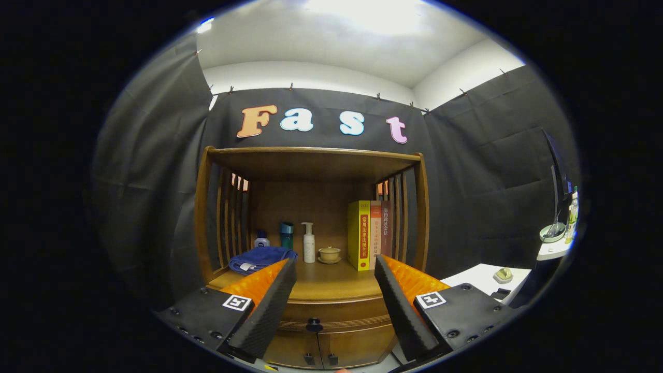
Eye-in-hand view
Seen from the camera, the small lidded bowl at [329, 254] lies at a depth of 74.9 cm.
Seen from the camera, the surface at [317, 225] lies at a depth of 84.3 cm.
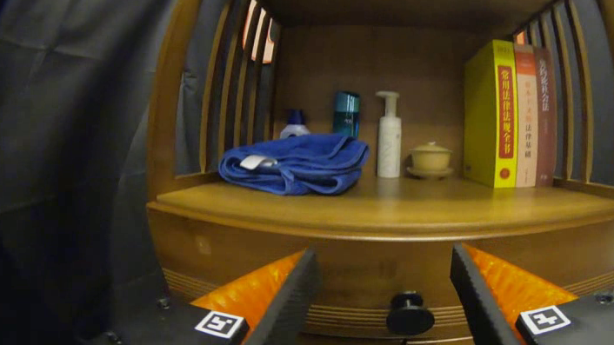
Seen from the camera, the surface at [330, 92] lies at a depth of 75.1 cm.
Seen from the camera, the surface at [517, 23] lies at a depth of 49.1 cm.
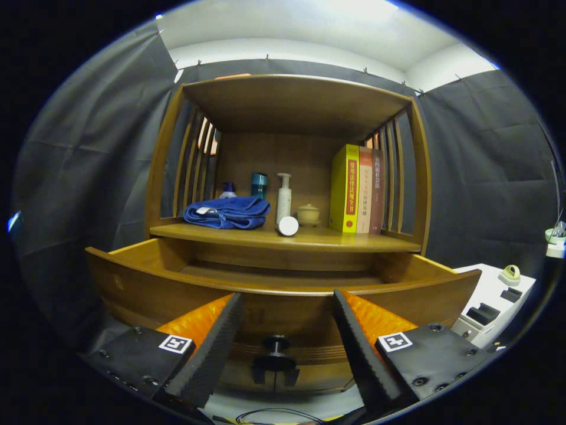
Seen from the camera, the small cream pot at [309, 213] lies at a depth of 53.3 cm.
Seen from the camera, the white pump bottle at [284, 198] lies at a depth of 53.8 cm.
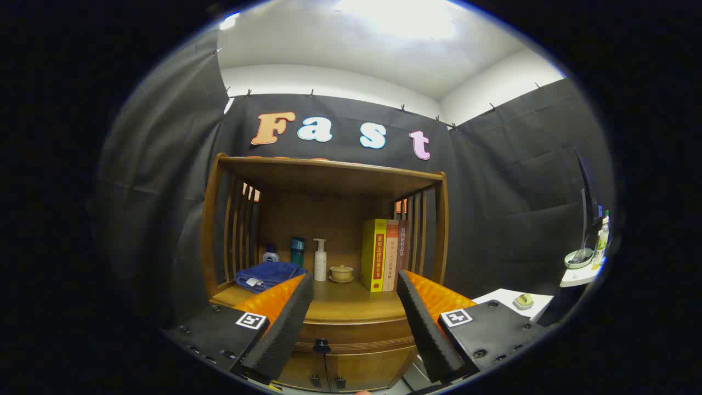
Seen from the camera, the surface at [396, 266] lies at a depth of 66.4 cm.
